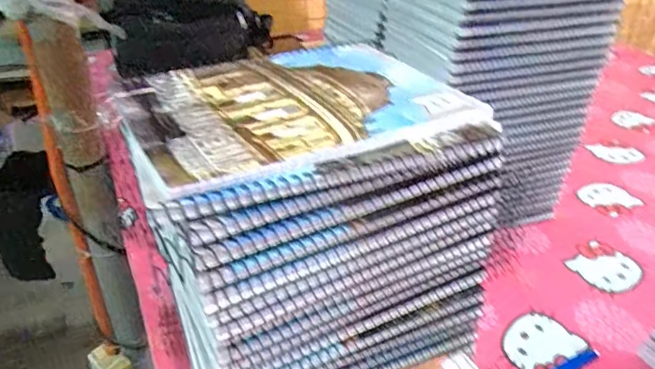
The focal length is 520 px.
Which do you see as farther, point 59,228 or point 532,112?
point 59,228

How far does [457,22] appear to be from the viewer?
0.480 m

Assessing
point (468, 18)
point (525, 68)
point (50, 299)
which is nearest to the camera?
point (468, 18)

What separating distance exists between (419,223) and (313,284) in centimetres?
7.3

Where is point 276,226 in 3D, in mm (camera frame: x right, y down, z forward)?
(-26, 21, 258)

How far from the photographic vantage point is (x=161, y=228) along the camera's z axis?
0.231 metres

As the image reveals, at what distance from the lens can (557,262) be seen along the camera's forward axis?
1.976ft

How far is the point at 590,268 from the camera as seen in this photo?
590 mm

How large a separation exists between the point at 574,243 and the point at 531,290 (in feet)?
0.395

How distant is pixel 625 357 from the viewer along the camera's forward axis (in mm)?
486

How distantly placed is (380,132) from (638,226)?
0.527 metres

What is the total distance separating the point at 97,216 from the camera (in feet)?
2.612

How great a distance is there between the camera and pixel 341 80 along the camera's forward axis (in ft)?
1.145

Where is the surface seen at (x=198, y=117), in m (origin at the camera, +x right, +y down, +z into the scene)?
(-0.075, -0.038, 0.297)

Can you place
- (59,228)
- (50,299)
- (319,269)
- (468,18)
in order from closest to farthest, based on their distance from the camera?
(319,269) → (468,18) → (59,228) → (50,299)

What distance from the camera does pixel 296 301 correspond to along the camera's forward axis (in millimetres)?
284

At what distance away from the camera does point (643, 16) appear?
195.6cm

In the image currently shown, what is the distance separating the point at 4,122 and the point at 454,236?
160.0 centimetres

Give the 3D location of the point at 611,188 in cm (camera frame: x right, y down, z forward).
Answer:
(40.2, 0.6, 73.5)

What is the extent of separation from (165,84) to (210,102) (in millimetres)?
38

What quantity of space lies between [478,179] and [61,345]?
1.551 meters

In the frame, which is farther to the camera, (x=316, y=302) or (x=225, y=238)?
(x=316, y=302)

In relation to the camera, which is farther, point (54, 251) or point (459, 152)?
point (54, 251)
